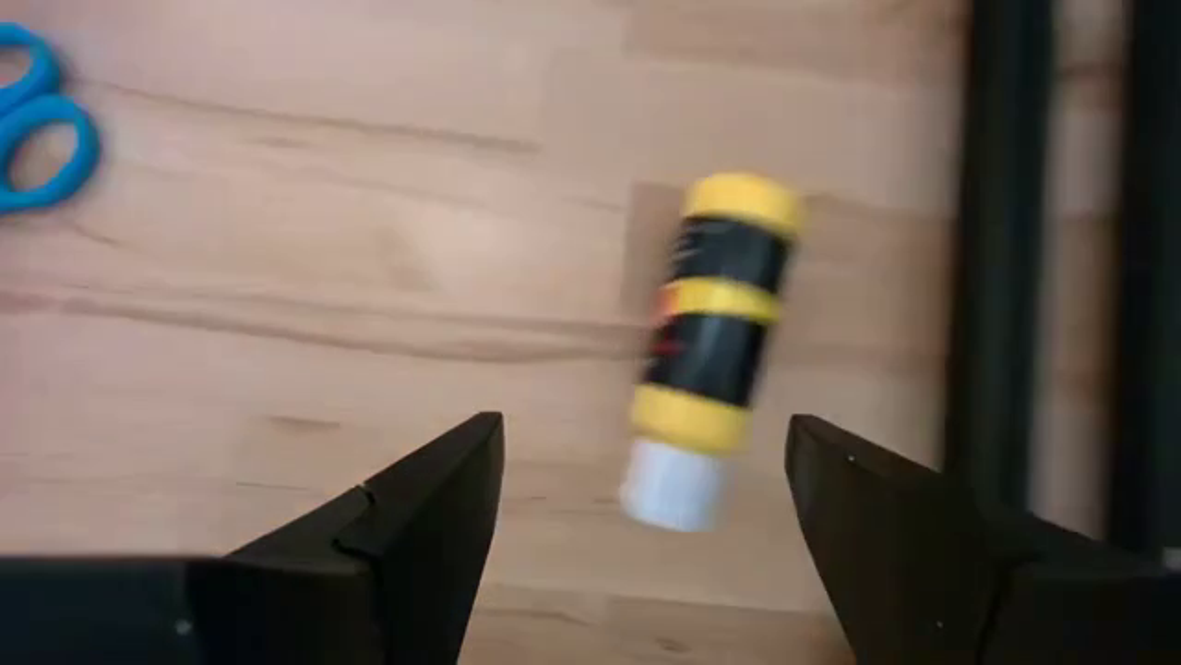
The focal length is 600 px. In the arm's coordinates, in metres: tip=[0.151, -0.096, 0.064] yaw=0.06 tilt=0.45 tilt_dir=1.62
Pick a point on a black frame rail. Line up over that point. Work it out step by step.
Black frame rail: at (995, 278)
Going straight down, the gripper lands at: (626, 419)
Error right in the picture: about 0.116 m
Error up in the picture: about 0.043 m
Picture right, in the arm's axes = (cos(yaw), sin(yaw)) = (cos(0.06), sin(0.06)) = (0.998, 0.060)
Picture up, in the arm's axes = (-sin(yaw), cos(yaw)) = (-0.060, 0.998)
Move = error right * picture right + error up * picture up = 0.116 * (0.998, 0.060) + 0.043 * (-0.060, 0.998) = (0.113, 0.050) m
Goal = tip + move = (0.151, -0.096) + (0.113, 0.050) = (0.264, -0.046) m
Distance to move = sqrt(0.113^2 + 0.050^2) = 0.124 m
Lined up to begin with (within 0.02 m)? 0.124 >= 0.02, so no
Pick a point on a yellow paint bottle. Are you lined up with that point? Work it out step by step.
Yellow paint bottle: at (709, 342)
Going straight down, the gripper lands at: (626, 419)
Error right in the picture: about 0.021 m
Error up in the picture: about 0.021 m
Picture right, in the arm's axes = (cos(yaw), sin(yaw)) = (cos(0.06), sin(0.06)) = (0.998, 0.060)
Picture up, in the arm's axes = (-sin(yaw), cos(yaw)) = (-0.060, 0.998)
Move = error right * picture right + error up * picture up = 0.021 * (0.998, 0.060) + 0.021 * (-0.060, 0.998) = (0.020, 0.022) m
Goal = tip + move = (0.151, -0.096) + (0.020, 0.022) = (0.171, -0.074) m
Distance to move = sqrt(0.020^2 + 0.022^2) = 0.030 m
Lined up (within 0.02 m)? 0.030 >= 0.02, so no
